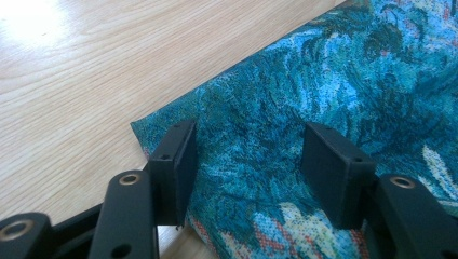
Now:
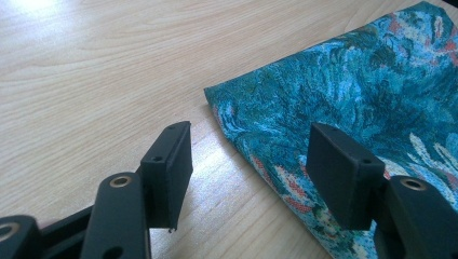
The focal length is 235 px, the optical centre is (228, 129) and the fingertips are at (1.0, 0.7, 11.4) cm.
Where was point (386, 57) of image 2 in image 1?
[388, 40]
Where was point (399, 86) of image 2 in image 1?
[411, 82]
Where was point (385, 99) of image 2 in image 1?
[393, 102]
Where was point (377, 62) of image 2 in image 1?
[376, 48]
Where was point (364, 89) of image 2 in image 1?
[361, 89]
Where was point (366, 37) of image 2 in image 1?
[355, 15]
